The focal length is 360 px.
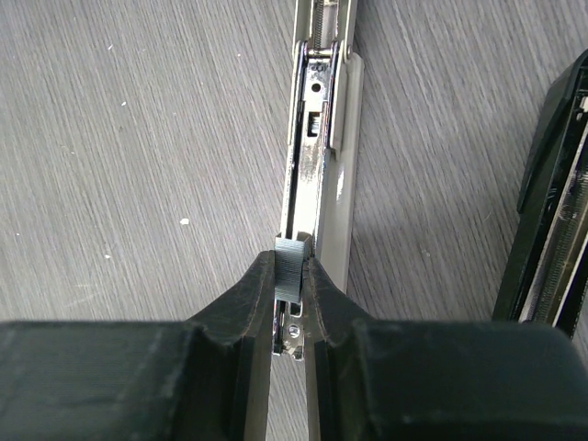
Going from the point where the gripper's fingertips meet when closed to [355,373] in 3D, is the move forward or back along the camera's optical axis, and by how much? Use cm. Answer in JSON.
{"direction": "back", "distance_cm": 10.8}

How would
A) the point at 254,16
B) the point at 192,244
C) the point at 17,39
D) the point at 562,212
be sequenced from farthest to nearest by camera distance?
the point at 17,39
the point at 192,244
the point at 254,16
the point at 562,212

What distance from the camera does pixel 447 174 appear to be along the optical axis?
0.166 m

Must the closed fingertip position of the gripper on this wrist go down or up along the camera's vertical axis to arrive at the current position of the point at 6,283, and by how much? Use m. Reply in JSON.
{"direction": "down", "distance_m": 0.027}

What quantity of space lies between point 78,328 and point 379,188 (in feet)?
0.513

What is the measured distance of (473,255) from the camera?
0.165 m

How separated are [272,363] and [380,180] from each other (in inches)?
4.52

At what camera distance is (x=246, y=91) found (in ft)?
0.625

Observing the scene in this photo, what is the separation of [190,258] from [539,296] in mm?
171

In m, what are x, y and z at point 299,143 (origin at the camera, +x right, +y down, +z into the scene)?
(0.002, -0.034, 0.163)

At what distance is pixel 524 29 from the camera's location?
0.152 meters

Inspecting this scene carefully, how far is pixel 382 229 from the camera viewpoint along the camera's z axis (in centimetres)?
17.6

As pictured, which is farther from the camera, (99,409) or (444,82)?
(444,82)

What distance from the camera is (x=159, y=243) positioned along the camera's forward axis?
8.43 inches

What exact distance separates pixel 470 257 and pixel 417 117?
70 millimetres

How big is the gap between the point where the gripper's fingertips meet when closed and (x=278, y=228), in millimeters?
45

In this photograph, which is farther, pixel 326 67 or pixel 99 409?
pixel 326 67

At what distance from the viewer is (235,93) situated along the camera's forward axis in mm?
193

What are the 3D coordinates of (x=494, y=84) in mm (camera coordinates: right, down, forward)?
(88, -60, 157)

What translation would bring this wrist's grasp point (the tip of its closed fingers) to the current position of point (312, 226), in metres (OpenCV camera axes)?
(0.011, -0.015, 0.013)

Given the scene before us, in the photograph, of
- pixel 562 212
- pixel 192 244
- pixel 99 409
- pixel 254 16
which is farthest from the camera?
pixel 192 244

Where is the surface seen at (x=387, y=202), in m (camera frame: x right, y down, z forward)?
(0.044, -0.009, 0.174)

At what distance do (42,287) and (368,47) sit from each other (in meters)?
0.256

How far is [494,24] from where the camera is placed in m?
0.155

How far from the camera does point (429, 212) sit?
0.169m

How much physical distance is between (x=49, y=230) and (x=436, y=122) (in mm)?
247

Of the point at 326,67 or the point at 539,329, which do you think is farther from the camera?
the point at 326,67
